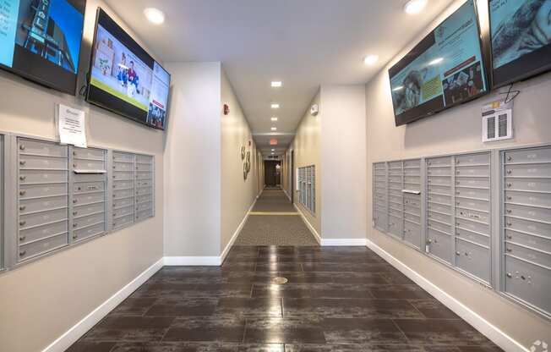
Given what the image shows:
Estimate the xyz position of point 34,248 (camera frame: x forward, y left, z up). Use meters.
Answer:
(1.40, 1.51, -0.45)

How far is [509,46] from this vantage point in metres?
1.42

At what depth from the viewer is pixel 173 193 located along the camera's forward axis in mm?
3086

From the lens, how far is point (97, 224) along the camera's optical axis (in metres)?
1.94

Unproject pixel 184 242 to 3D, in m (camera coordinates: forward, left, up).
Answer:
(3.09, 1.25, -0.91)

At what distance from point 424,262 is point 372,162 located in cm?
165

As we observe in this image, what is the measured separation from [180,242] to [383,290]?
8.45ft

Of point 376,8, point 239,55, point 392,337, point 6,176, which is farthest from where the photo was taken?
point 239,55

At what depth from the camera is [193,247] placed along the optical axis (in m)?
3.09

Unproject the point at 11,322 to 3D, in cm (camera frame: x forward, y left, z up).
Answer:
(127, 150, -83)

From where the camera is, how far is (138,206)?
252 centimetres

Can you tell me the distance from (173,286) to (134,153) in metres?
1.53

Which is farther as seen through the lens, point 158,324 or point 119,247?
point 119,247

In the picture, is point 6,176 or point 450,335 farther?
point 450,335

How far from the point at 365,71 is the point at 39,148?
370cm

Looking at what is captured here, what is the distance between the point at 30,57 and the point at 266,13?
1.79 meters

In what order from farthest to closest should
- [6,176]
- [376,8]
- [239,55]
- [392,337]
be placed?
1. [239,55]
2. [376,8]
3. [392,337]
4. [6,176]

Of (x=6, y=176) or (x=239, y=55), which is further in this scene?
(x=239, y=55)

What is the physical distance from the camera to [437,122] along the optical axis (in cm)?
225

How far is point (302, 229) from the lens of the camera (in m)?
4.99

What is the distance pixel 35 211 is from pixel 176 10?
6.51ft

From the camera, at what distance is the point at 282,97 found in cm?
450

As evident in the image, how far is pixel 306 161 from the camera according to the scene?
18.3 ft
